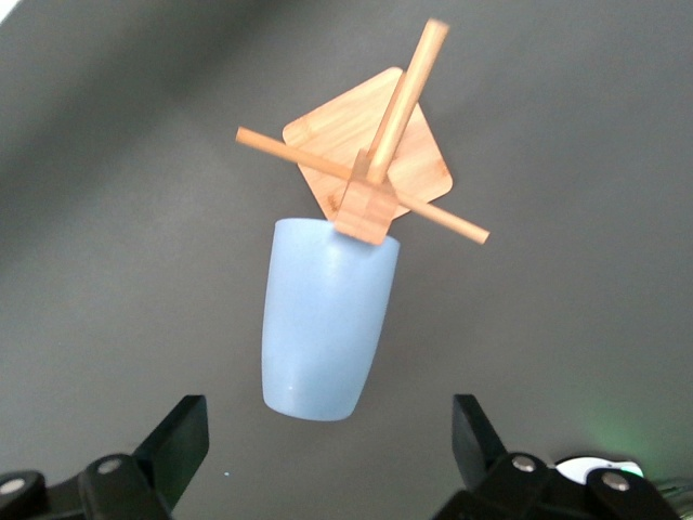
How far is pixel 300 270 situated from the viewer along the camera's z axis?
0.226 metres

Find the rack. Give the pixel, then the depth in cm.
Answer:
(374, 163), 21.5 cm

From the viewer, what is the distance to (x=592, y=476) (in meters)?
0.100

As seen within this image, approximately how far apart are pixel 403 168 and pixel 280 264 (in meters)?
0.322

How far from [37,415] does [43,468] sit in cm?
10.3

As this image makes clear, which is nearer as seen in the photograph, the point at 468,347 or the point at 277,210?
the point at 277,210

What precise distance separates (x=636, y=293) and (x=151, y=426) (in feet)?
2.412

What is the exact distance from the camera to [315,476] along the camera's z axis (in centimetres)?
66.7

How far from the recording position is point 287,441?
2.131 ft

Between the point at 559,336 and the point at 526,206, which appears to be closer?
the point at 526,206

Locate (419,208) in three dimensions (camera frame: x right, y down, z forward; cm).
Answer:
(5.0, -3.8, 30.1)

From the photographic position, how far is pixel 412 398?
2.025ft

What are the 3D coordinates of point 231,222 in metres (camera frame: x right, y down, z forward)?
(-0.156, -0.051, 0.553)

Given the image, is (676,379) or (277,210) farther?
(676,379)

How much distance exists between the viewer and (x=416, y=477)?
0.659 metres

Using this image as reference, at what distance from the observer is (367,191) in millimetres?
198

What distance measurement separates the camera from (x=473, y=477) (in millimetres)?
122

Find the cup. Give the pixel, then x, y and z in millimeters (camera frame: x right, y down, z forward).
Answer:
(325, 325), at (-13, 34, 224)

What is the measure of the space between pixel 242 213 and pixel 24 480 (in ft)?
1.539
